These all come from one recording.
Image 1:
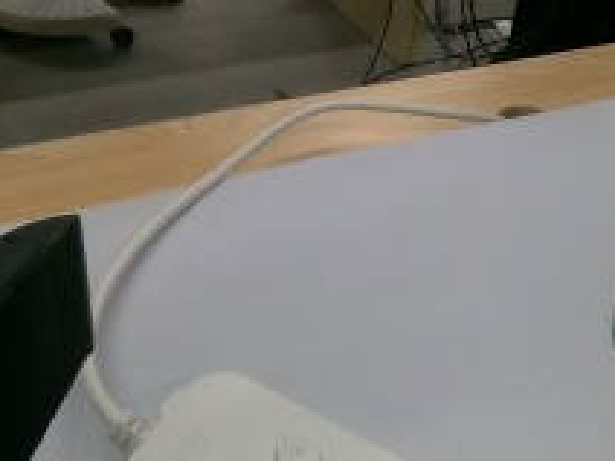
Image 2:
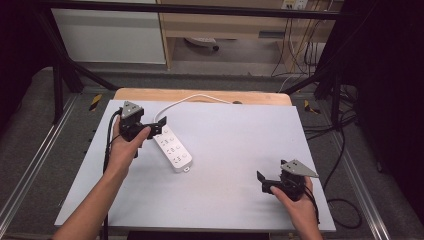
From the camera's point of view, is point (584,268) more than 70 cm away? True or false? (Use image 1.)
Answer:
false
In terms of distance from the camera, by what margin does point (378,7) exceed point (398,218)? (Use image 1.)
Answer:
132.8 cm
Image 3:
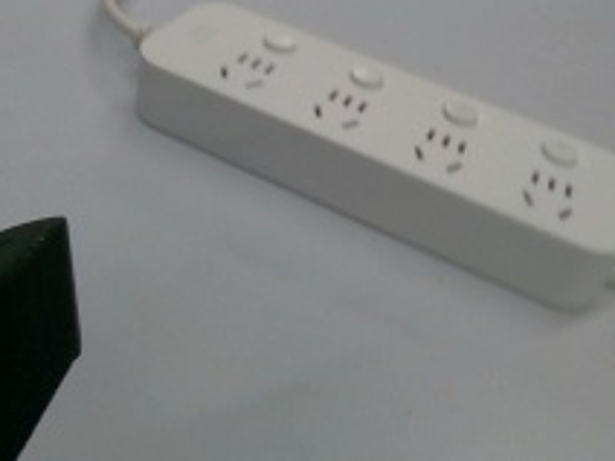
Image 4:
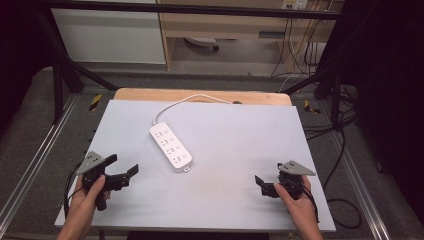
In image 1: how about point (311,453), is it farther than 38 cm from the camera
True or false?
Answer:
false
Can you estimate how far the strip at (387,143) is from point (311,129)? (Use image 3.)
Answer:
2.9 cm
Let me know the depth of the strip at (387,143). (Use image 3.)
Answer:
23.6 cm
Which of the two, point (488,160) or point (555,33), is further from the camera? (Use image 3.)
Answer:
point (555,33)
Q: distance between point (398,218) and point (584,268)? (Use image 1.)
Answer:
9.6 cm
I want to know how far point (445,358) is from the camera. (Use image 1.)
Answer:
27.8 cm
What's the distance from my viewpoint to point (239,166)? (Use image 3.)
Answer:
25.7 cm
